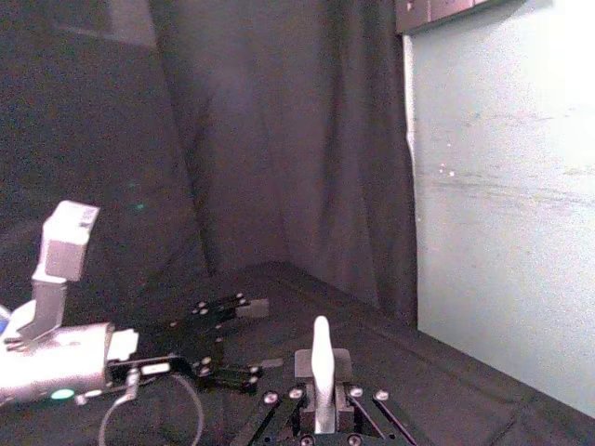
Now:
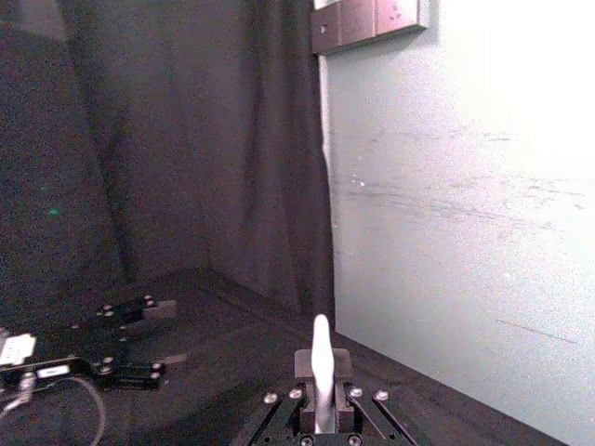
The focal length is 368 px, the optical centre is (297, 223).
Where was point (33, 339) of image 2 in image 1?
[136, 335]
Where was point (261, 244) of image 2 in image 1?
[340, 239]
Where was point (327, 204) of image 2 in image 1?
[411, 196]
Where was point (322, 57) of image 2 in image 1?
[407, 36]
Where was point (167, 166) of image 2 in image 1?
[247, 160]
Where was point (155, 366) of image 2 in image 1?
[253, 370]
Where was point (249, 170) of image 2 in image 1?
[328, 162]
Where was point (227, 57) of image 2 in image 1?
[305, 45]
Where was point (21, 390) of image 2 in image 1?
[128, 386]
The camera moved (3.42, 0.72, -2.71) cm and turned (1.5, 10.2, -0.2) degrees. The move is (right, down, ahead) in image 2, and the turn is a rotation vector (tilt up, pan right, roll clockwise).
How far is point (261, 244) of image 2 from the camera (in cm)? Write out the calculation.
Same point in image 1: (340, 239)
Lens distortion: small
With the camera's turn undone = (340, 239) rotated by (-1.5, -10.2, 0.2) degrees = (274, 249)
Shift in x = 274 − 261 = 13 px
Pixels from centre = 274 − 297 = -23 px
Depth = (focal length × move right − pixels from centre × move ahead) ÷ shift = (368 × 3.42 − (-23) × (-2.71)) ÷ 13 = (1258.56 − 62.33) ÷ 13 = 1196.23 ÷ 13 = 92.0 cm
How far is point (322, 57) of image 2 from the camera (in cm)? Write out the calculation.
Same point in image 1: (407, 36)
Lens distortion: small
With the camera's turn undone = (407, 36) rotated by (-1.5, -10.2, 0.2) degrees = (338, 55)
Shift in x = 338 − 322 = 16 px
Pixels from centre = 338 − 297 = 41 px
Depth = (focal length × move right − pixels from centre × move ahead) ÷ shift = (368 × 3.42 − 41 × (-2.71)) ÷ 16 = (1258.56 − (-111.11)) ÷ 16 = 1369.67 ÷ 16 = 85.6 cm
